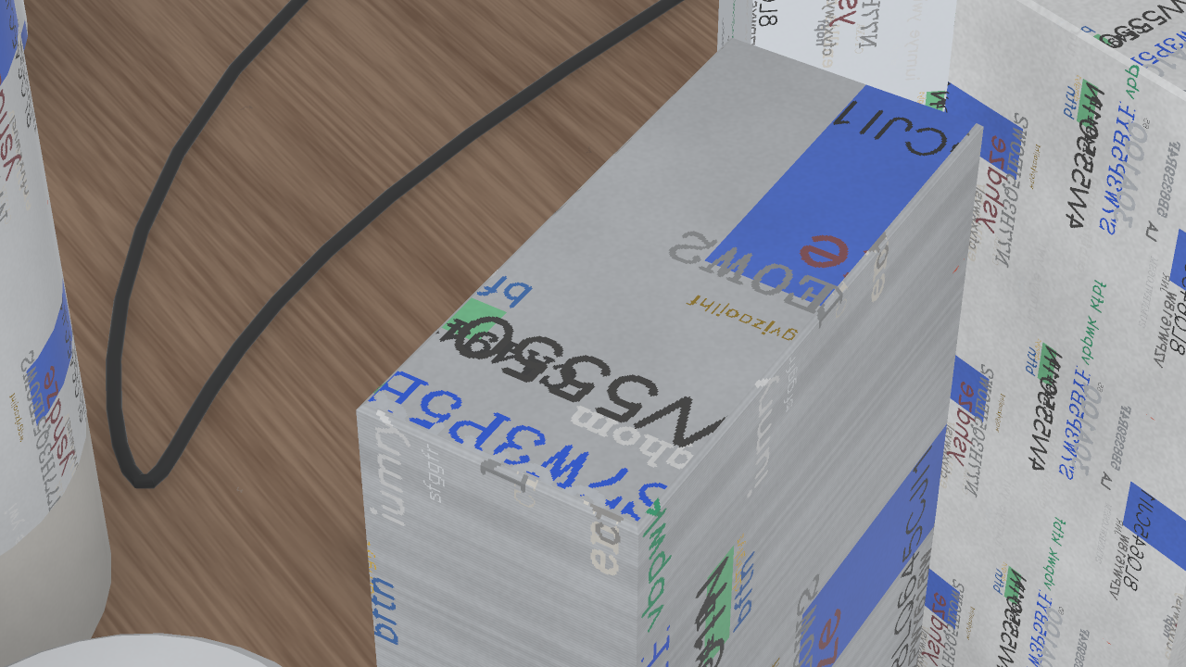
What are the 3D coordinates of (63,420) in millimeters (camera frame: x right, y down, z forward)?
(-97, 16, 478)

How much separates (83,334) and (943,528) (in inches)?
8.32

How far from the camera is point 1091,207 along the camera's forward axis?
0.394m

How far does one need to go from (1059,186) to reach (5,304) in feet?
0.585

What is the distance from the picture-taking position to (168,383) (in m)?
0.565

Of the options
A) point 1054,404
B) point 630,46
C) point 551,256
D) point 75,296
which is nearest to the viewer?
point 551,256

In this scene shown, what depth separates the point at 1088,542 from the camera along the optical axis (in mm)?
431

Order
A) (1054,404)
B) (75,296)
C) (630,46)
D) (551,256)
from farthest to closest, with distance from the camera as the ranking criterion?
(630,46), (75,296), (1054,404), (551,256)

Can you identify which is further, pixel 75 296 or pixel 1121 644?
pixel 75 296

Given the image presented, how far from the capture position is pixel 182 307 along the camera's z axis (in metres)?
0.584

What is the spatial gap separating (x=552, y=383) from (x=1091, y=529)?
144mm

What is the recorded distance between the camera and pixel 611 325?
324mm

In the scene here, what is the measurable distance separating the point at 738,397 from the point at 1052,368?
11.9 centimetres

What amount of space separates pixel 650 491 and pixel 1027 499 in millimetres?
153

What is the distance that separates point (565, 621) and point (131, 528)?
23.5cm

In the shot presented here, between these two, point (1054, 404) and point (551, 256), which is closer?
point (551, 256)

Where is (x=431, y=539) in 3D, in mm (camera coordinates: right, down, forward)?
(-20, 25, 320)

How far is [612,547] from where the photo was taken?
302mm

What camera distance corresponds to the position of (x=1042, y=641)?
0.453 metres

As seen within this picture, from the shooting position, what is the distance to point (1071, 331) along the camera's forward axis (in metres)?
0.410

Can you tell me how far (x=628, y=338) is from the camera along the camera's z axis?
0.322 m

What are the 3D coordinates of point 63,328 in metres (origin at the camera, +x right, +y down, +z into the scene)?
(-0.096, -0.001, 0.474)
